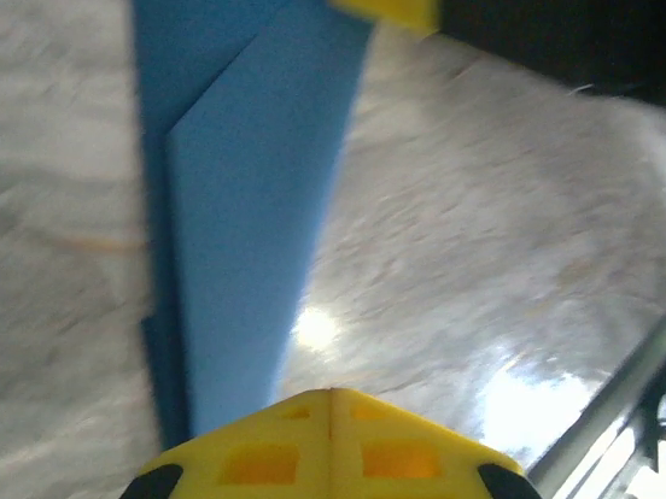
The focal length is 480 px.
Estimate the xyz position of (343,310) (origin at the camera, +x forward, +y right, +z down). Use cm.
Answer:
(14.8, 0.3, 1.9)

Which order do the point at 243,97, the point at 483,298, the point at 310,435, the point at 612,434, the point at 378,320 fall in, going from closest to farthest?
the point at 310,435
the point at 243,97
the point at 378,320
the point at 483,298
the point at 612,434

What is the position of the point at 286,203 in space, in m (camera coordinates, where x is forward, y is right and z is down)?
(0.130, -0.013, -0.013)

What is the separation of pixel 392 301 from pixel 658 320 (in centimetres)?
25.4

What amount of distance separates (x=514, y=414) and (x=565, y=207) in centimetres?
9.9

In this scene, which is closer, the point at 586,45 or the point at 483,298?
the point at 586,45

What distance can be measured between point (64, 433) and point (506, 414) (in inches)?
7.13

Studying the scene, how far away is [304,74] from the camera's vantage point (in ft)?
0.42

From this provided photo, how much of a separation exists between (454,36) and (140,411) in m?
0.11

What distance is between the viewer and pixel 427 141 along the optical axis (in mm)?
160

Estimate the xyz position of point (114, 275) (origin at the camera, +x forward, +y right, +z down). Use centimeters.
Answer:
(10.5, -4.9, 0.6)

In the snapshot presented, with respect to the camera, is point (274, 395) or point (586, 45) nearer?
point (586, 45)

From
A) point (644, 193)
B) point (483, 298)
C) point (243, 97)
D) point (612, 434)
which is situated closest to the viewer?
point (243, 97)

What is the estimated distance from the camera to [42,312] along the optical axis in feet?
0.32

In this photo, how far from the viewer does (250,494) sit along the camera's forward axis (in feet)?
0.19

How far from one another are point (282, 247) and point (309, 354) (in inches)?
1.36

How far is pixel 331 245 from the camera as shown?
14.1 centimetres

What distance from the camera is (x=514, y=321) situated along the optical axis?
0.21m

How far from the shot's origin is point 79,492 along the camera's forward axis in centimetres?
10.7

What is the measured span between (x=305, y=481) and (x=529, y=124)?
0.583 feet

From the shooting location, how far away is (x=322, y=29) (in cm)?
12.8

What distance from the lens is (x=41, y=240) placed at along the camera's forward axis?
0.312 ft

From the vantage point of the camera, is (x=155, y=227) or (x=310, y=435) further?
(x=155, y=227)
